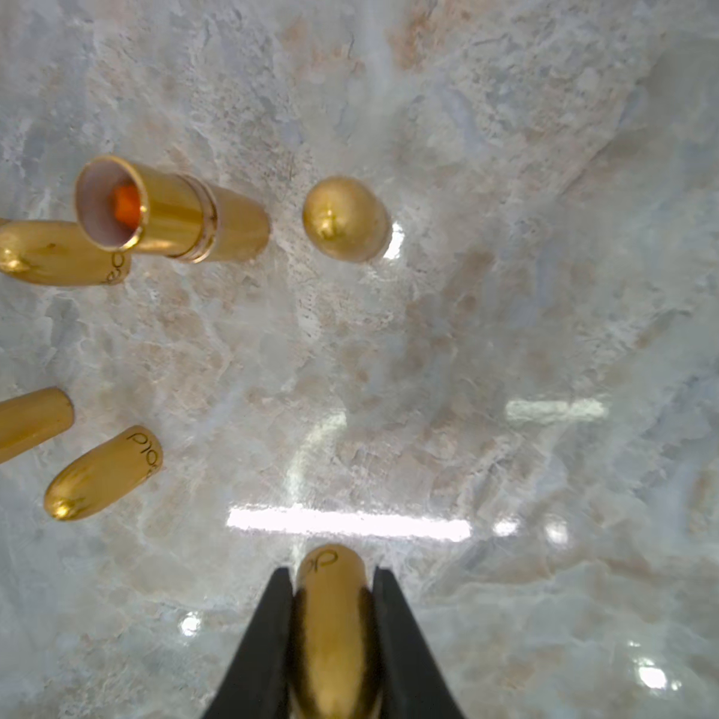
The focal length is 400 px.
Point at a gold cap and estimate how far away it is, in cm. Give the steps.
Location: (126, 460)
Opposite edges: (87, 452), (117, 499)
Size in the image = √((117 − 87)² + (499 − 452)²) = 56 px
Actual size ≈ 1.8 cm
Distance = focal length × actual size / size in the image = 400 × 1.8 / 56 = 12.9 cm
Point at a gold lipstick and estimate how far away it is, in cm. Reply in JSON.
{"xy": [42, 253], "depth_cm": 11.4}
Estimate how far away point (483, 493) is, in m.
0.133
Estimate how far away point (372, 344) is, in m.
0.132
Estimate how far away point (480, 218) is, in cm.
11.7
